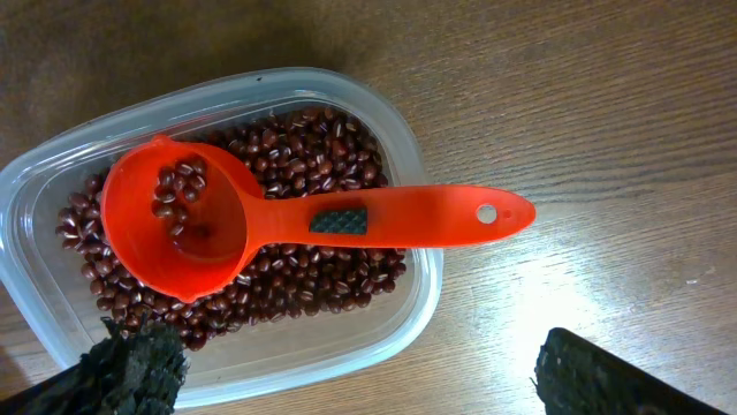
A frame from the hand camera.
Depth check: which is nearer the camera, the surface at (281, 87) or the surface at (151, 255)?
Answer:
surface at (281, 87)
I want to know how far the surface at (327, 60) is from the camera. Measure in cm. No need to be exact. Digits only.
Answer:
19
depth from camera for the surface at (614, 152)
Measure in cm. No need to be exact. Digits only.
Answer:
20
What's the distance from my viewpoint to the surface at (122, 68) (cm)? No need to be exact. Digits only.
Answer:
19
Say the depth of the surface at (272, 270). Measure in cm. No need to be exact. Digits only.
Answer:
17
